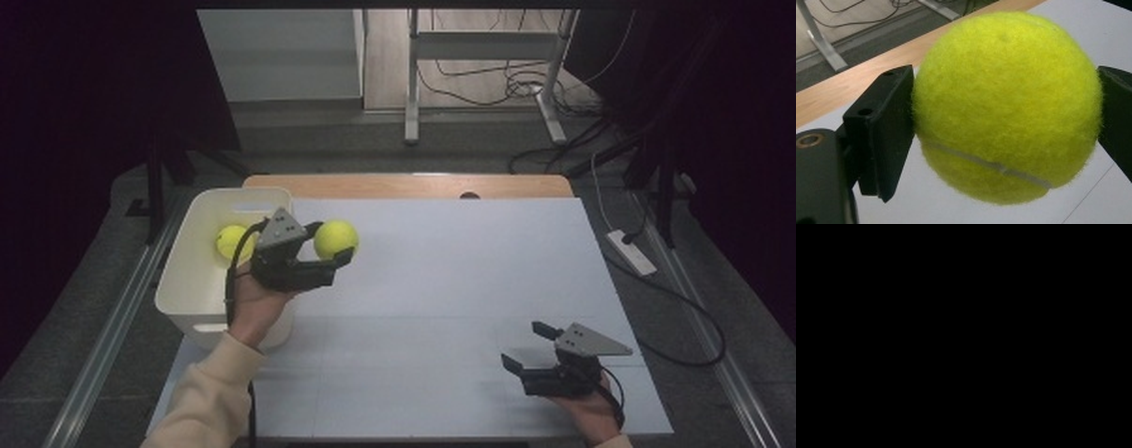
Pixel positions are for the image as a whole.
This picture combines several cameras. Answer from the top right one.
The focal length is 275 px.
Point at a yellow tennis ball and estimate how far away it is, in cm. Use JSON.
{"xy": [1007, 105], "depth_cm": 8.5}
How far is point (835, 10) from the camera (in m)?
2.00
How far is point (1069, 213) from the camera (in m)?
0.27
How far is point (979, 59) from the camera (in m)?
0.09
